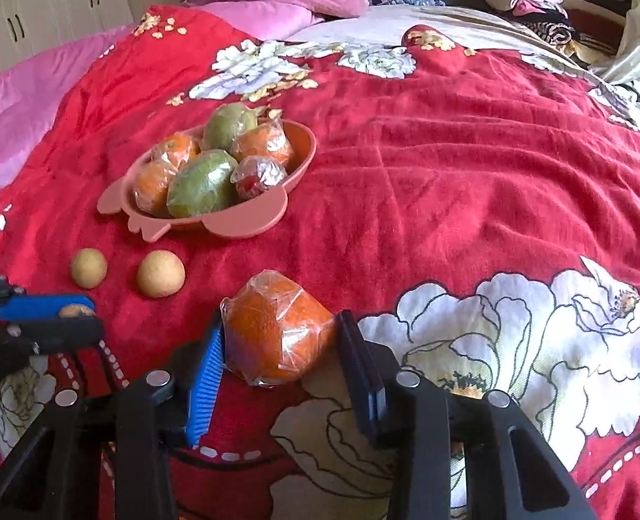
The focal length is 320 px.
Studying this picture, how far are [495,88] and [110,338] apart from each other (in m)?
0.355

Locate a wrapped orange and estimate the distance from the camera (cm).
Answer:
(278, 328), 9.6 cm

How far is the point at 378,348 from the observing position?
0.321 feet

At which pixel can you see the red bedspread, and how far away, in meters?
(466, 189), 0.156 meters

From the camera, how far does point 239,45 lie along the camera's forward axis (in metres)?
0.476

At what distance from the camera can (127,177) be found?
211mm

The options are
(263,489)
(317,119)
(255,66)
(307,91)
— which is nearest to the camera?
(263,489)

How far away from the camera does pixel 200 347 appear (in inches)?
3.57

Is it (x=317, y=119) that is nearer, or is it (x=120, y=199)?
(x=120, y=199)

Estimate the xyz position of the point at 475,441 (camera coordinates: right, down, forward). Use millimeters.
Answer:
(42, 47, 65)

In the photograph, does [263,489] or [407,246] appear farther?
[407,246]

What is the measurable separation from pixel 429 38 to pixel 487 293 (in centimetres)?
41.5

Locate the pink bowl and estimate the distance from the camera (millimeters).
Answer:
[248,215], 157 millimeters

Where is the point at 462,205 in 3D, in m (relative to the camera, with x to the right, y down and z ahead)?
(0.075, -0.027, 0.151)

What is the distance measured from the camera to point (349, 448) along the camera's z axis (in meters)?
0.089

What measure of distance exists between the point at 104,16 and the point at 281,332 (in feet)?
9.683

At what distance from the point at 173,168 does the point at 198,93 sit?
0.712 feet

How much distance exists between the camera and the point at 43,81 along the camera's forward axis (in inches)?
12.40

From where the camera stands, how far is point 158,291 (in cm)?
14.6

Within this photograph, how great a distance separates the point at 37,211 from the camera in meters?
0.211
